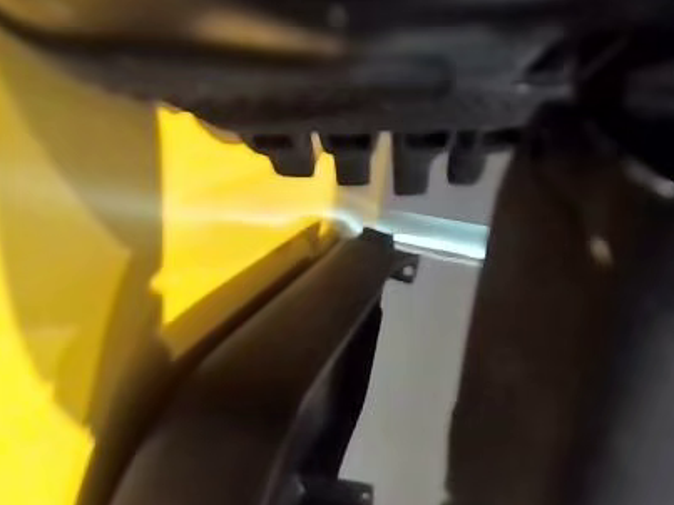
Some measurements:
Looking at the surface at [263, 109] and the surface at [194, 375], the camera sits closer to the surface at [263, 109].
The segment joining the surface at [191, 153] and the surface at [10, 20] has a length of 7.5 centimetres.
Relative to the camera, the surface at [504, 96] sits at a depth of 5.9 centimetres.
